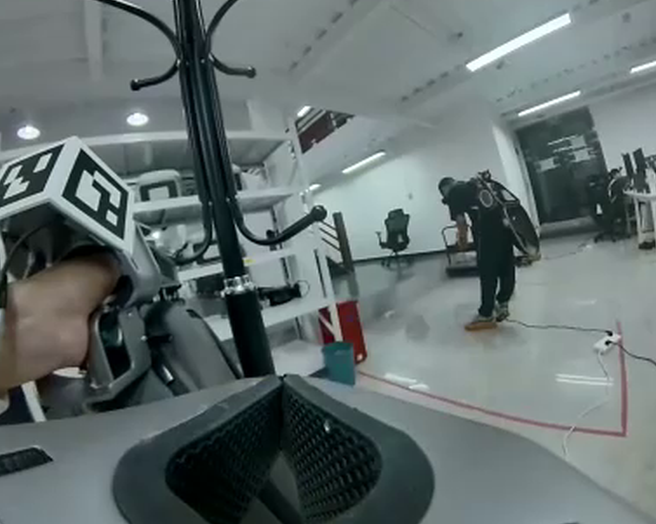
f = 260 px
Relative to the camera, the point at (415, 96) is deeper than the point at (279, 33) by 5.5 ft.
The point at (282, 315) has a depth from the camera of 5.4 ft.
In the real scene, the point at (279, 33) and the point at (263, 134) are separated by 3.5 ft, point to point.
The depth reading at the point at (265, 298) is 6.1 ft.
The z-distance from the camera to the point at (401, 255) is 17.0 ft.
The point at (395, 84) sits 10.1 ft from the camera.
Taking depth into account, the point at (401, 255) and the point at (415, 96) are 9.3 ft apart.
